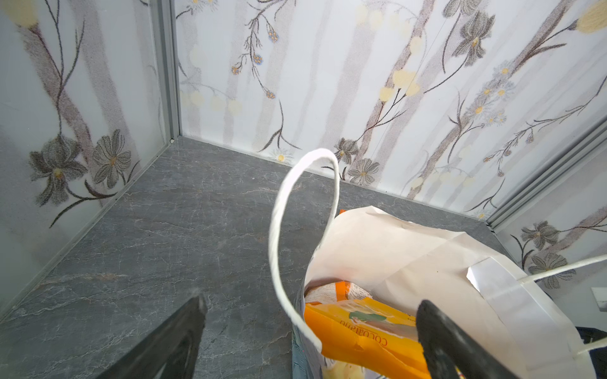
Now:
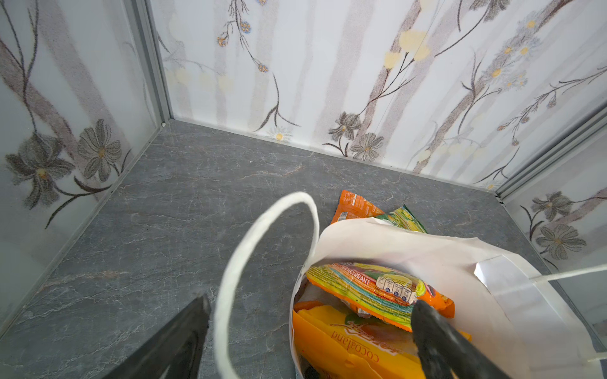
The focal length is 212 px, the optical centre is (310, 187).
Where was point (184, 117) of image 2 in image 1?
[192, 136]
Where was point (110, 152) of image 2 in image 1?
[121, 161]
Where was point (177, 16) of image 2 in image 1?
[198, 47]
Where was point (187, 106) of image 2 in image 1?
[197, 125]
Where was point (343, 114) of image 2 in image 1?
[342, 139]
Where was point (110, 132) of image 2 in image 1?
[124, 142]
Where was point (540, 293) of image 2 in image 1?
[528, 293]
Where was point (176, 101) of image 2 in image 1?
[187, 120]
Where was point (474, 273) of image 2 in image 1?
[467, 277]
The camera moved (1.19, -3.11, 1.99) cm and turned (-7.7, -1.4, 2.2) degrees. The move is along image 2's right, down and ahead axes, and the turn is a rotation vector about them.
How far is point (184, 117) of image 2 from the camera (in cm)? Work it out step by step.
In image 1: (192, 136)
Lens distortion: small
With the camera's turn undone = (192, 136) rotated by (7.7, 1.4, -2.2) degrees = (192, 110)
Disparity in x = 192 - 184 = 8 px, too small to triangulate
Depth ≈ 59.8 cm
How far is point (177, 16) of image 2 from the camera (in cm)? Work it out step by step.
In image 1: (198, 47)
Lens distortion: small, but non-square pixels can throw off triangulation
Depth ≈ 44.5 cm
